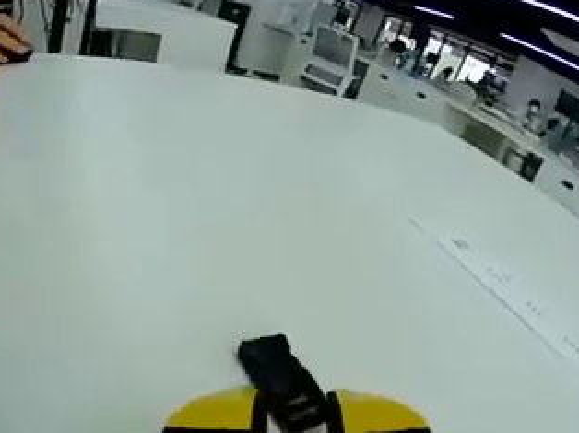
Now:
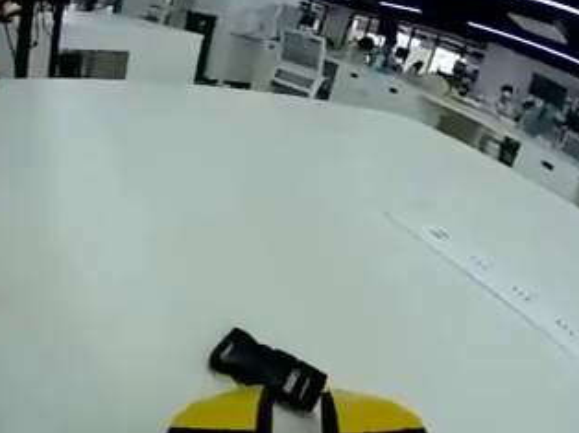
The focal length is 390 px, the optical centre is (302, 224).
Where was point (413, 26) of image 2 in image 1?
[446, 32]
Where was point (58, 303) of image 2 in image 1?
[80, 280]
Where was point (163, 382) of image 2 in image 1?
[180, 367]
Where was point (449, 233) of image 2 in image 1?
[467, 243]
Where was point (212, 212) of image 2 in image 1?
[238, 203]
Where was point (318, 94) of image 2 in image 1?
[346, 93]
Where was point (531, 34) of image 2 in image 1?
[562, 50]
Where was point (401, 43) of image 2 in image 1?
[432, 48]
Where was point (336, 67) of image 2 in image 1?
[366, 67]
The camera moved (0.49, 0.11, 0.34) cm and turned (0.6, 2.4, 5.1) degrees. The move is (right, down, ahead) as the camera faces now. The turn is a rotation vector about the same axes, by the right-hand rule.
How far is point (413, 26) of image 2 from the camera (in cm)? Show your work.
In image 1: (446, 32)
Lens distortion: too large to triangulate
Estimated depth ≈ 502.5 cm
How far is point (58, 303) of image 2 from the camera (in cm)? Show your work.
In image 1: (80, 280)
Lens distortion: too large to triangulate
Estimated depth ≈ 13.9 cm
